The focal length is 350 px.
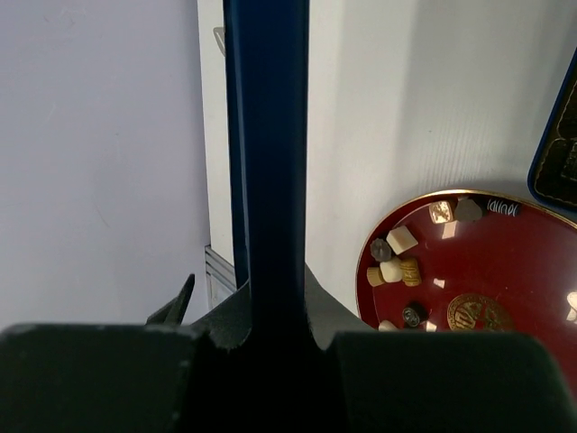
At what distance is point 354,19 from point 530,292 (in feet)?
1.125

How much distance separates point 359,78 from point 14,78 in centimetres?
52.5

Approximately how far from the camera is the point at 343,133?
45.7cm

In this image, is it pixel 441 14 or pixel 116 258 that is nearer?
pixel 441 14

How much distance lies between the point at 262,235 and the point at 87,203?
711 millimetres

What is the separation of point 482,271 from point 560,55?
20.2 centimetres

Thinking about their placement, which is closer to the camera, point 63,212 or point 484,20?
point 484,20

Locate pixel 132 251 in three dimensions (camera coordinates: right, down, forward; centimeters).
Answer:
(-34.1, 7.6, 76.3)

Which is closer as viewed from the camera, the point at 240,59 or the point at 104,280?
the point at 240,59

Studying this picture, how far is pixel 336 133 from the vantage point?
46.6 cm

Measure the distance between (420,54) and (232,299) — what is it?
354 millimetres

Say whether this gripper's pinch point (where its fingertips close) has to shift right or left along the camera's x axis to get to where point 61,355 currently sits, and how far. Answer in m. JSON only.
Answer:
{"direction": "left", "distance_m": 0.018}

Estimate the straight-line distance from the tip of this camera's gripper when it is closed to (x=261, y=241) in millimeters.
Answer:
79

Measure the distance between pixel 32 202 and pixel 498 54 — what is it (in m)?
0.710

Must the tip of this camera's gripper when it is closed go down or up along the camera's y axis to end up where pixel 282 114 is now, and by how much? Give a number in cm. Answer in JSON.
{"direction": "up", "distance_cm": 3.6}

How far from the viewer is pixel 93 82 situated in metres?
0.610

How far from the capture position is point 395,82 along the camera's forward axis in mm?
384

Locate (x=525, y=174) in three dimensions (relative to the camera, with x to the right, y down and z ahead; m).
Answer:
(0.209, -0.037, 0.311)

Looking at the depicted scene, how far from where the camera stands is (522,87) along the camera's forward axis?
0.297 meters

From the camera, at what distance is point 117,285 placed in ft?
2.511

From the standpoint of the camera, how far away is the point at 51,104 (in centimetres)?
58.1

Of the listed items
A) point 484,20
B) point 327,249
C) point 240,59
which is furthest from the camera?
point 327,249

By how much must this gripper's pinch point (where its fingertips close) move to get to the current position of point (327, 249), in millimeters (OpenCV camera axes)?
(60, 32, 386)

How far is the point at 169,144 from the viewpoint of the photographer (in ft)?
2.424

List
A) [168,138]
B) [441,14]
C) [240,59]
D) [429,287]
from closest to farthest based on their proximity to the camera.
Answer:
[240,59] < [441,14] < [429,287] < [168,138]

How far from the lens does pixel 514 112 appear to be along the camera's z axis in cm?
30.5

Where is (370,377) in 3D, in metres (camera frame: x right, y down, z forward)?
(0.007, 0.014, 0.031)
